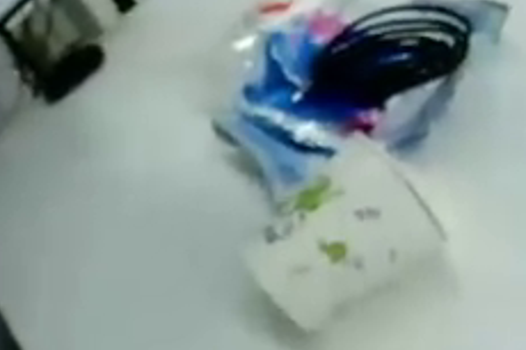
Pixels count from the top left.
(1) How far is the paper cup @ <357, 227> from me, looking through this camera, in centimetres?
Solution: 21.0 centimetres
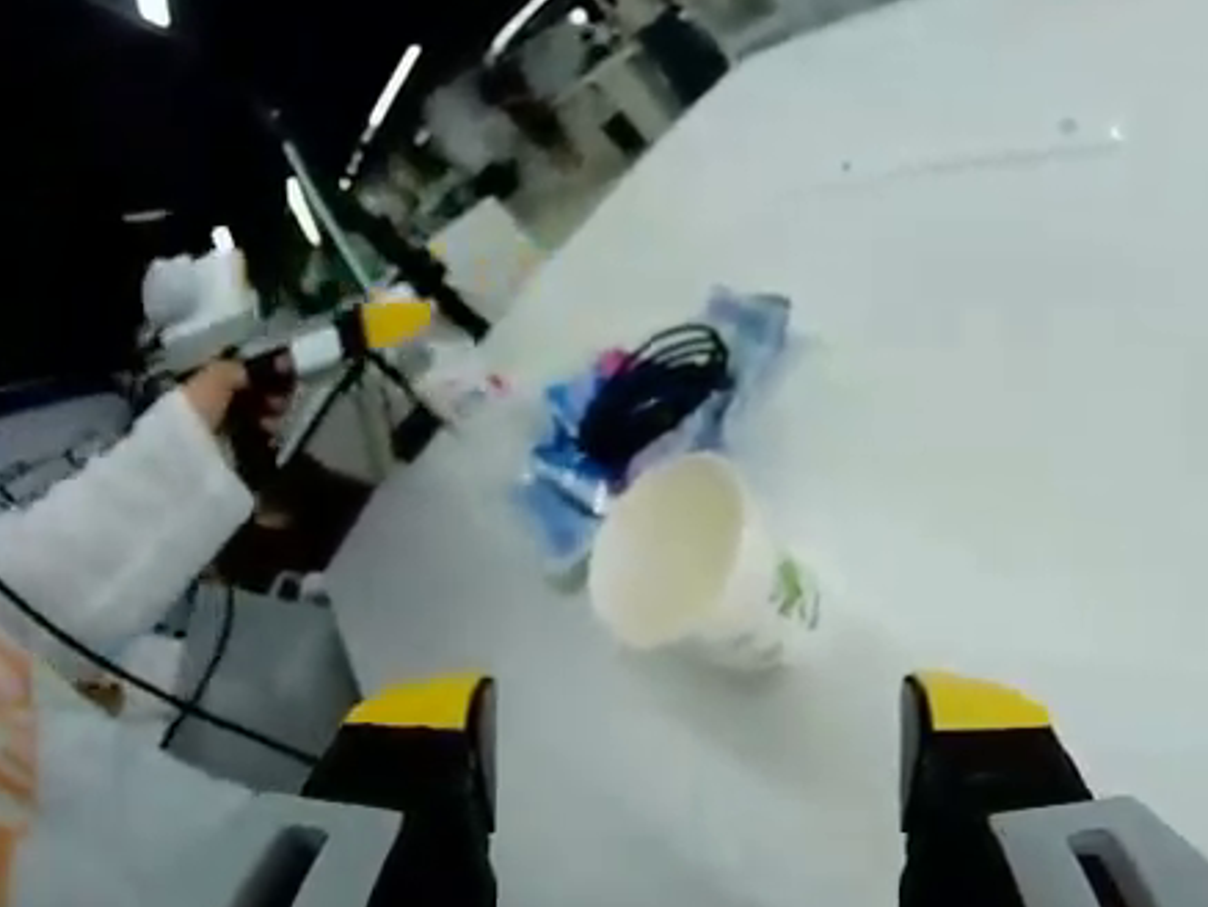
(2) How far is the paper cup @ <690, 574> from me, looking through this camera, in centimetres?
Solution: 20.4 centimetres
